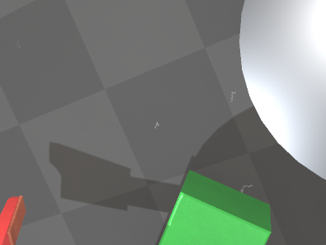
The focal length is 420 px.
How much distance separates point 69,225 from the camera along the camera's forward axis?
17.4cm

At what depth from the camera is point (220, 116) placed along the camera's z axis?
0.15 meters

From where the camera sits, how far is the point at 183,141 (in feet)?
0.50

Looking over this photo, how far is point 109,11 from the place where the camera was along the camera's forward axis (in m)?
0.14

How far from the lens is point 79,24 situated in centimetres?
14.9

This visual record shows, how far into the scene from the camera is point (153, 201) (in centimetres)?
16.2

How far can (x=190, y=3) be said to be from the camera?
0.455 ft

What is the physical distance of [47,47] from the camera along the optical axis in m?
0.15

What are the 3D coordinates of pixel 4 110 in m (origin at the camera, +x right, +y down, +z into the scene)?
(-0.063, -0.005, 0.166)

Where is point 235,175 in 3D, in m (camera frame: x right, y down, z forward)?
(0.026, 0.019, 0.152)

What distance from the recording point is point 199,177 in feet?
0.50
